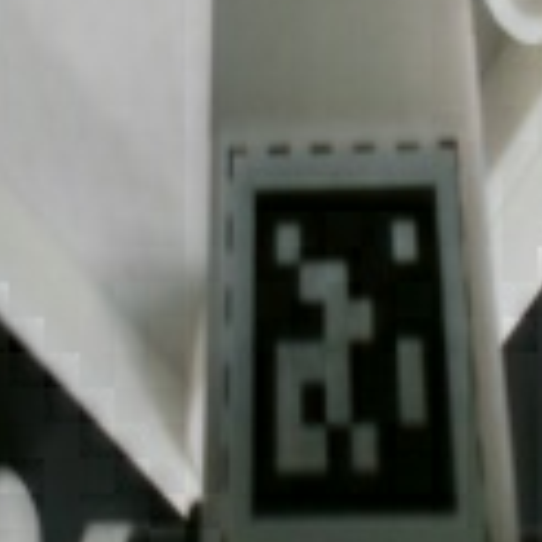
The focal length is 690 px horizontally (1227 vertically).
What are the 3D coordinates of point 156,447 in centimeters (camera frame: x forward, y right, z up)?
(21.3, -3.4, -3.0)

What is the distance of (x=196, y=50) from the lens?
203mm

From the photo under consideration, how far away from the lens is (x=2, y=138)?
0.21 meters

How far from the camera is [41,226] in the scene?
0.708 feet

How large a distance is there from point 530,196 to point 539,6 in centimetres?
3.0

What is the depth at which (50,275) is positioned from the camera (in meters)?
0.21

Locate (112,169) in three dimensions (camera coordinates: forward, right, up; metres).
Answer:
(0.213, -0.048, 0.017)

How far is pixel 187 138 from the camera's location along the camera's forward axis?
21.1 centimetres

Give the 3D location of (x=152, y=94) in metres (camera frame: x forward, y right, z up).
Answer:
(0.206, -0.035, 0.029)

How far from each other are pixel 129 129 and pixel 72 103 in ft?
0.06

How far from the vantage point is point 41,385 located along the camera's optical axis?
9.28 inches

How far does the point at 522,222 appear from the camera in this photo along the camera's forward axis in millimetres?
196

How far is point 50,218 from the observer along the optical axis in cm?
21.6

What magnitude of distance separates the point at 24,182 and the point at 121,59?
37mm

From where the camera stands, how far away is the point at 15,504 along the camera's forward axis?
23.5cm
